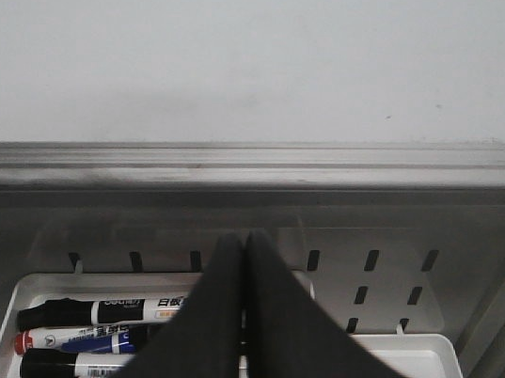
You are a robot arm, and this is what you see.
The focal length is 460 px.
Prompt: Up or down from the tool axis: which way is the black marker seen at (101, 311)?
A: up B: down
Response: B: down

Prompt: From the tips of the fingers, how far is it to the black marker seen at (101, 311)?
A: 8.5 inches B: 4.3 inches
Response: A: 8.5 inches

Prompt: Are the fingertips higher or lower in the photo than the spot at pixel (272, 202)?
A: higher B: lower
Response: B: lower

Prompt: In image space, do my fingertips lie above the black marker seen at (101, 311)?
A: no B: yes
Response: B: yes

